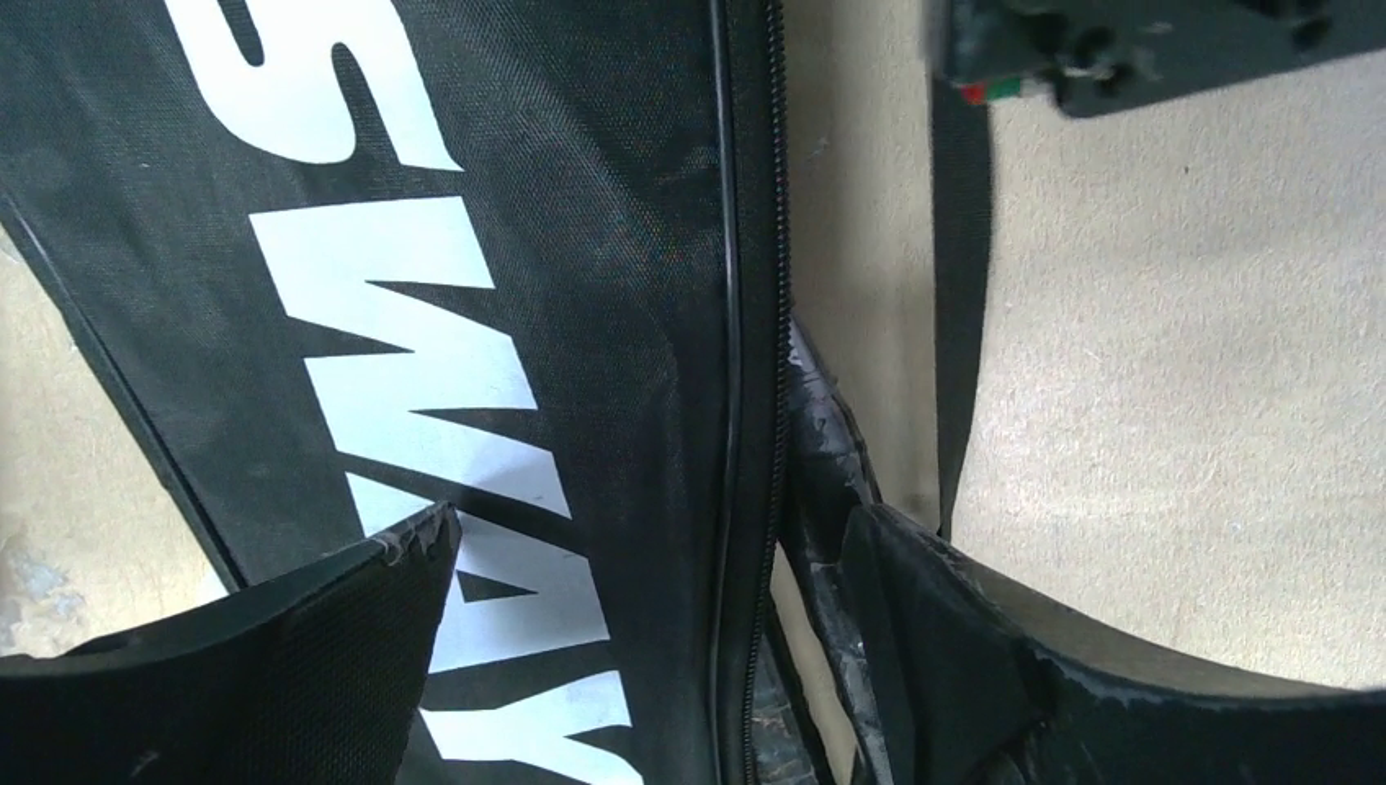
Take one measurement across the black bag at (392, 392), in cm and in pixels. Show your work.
True span ≈ 15.0 cm
Opposite edges: (108, 392), (783, 392)
Span in the image = 783 - 108 = 675 px
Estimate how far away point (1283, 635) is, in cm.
17.2
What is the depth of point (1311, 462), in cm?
15.9
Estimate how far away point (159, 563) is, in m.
0.232
